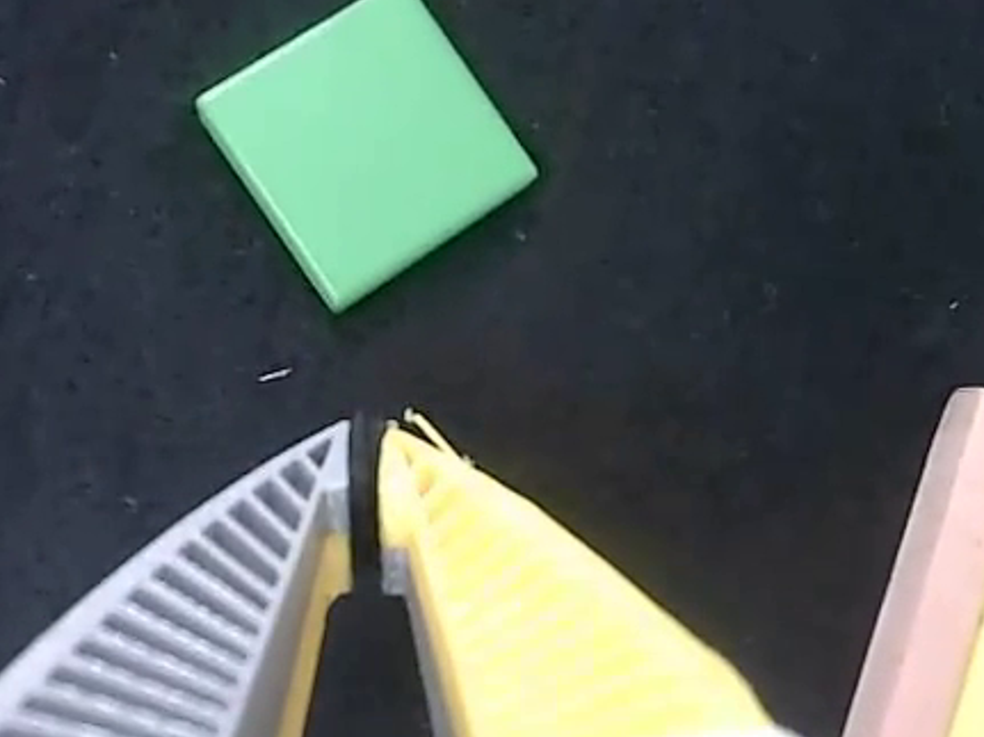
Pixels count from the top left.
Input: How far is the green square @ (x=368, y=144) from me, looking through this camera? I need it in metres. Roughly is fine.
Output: It's 0.14 m away.
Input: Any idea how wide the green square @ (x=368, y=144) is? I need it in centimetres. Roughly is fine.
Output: About 4 cm.
